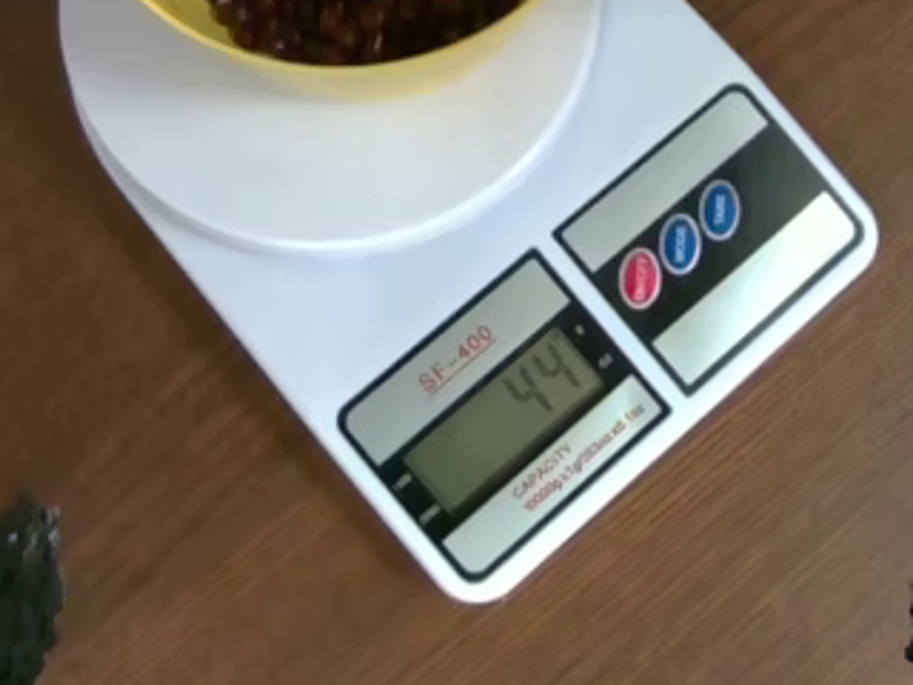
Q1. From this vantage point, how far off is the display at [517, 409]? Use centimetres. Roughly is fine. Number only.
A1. 24

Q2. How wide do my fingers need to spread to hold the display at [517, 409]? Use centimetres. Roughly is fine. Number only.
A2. 2

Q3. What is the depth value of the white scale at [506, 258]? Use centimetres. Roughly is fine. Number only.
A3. 24

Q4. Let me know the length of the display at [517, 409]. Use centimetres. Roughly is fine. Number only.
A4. 5

